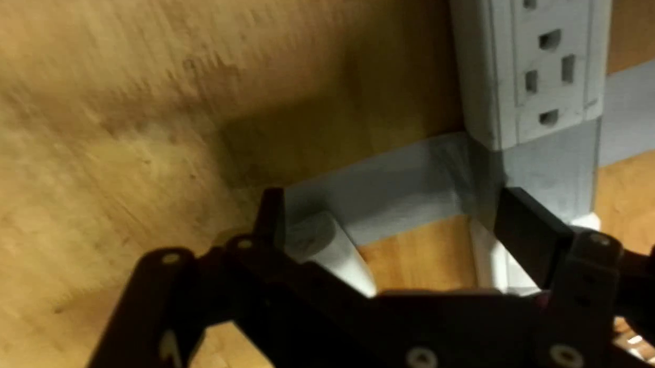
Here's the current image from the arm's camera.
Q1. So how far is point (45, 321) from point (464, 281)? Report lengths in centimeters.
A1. roughly 22.8 centimeters

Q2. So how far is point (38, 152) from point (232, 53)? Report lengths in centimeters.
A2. roughly 9.1 centimeters

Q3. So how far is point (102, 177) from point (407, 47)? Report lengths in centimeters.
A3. roughly 14.0 centimeters

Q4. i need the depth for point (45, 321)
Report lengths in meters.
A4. roughly 0.204 meters

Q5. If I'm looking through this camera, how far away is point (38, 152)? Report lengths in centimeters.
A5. roughly 16.0 centimeters

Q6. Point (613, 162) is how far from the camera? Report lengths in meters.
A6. roughly 0.195 meters

